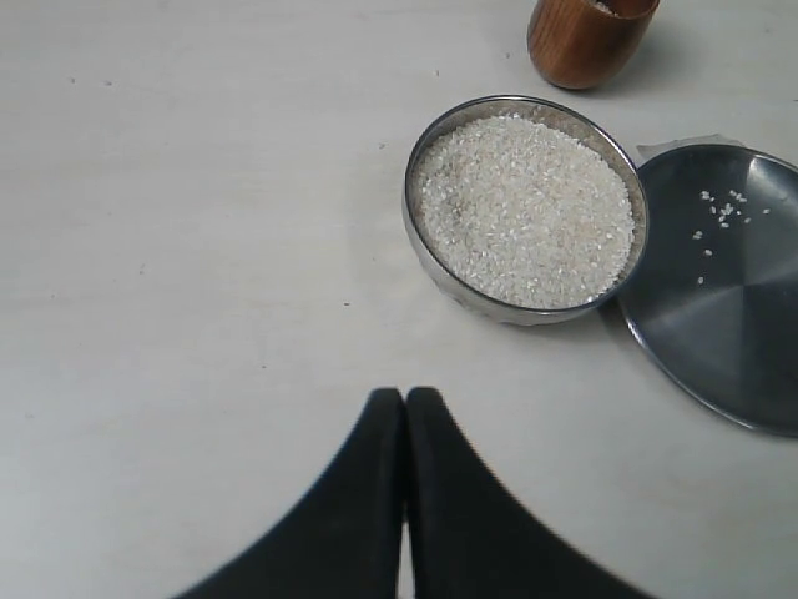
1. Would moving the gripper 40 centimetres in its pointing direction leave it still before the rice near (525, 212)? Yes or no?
no
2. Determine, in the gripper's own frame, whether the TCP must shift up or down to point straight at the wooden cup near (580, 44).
The gripper should go up.
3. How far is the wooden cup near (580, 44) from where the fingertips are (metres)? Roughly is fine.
The wooden cup near (580, 44) is 0.36 metres away.
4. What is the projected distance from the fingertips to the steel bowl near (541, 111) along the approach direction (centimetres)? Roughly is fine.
28 centimetres in the pointing direction.
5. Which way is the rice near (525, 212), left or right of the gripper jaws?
Right, as far as I can tell.
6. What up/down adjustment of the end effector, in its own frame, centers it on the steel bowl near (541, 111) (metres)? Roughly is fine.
Shift 0.03 metres up.
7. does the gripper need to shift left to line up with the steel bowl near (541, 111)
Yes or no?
no
